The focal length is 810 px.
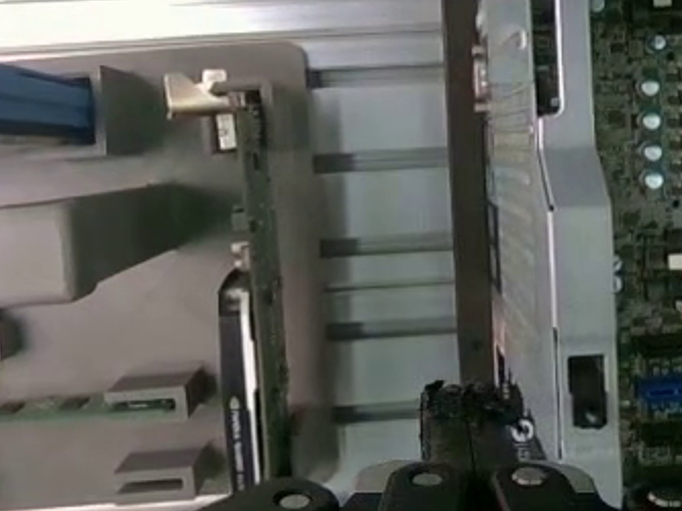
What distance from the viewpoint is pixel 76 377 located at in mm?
394

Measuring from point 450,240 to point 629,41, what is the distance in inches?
4.81

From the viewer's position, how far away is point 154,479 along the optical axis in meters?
0.375

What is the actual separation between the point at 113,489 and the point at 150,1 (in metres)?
0.222

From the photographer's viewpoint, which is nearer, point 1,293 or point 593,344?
point 593,344

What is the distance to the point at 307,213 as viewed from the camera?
0.377m

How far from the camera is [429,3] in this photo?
0.364m

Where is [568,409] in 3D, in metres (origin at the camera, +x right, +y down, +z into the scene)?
(0.061, 0.041, 0.214)

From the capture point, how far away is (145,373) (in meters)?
0.392

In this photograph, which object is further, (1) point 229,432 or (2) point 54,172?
(2) point 54,172

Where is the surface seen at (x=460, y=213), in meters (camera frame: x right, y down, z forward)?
(0.054, -0.019, 0.359)

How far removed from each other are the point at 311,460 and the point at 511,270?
0.461 feet

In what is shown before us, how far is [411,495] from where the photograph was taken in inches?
4.19

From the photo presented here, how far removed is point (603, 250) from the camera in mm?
206

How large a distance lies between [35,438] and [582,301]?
11.29 inches

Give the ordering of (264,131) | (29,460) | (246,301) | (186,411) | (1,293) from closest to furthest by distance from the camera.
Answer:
(1,293), (246,301), (264,131), (186,411), (29,460)

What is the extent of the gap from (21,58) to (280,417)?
8.07 inches

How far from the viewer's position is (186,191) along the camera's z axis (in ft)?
1.242

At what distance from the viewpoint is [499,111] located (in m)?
0.298

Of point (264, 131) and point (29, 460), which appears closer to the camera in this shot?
point (264, 131)

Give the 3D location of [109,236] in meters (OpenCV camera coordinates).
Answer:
(-0.078, -0.007, 0.282)

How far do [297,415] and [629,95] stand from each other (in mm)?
206

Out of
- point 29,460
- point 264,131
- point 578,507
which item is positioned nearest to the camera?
point 578,507
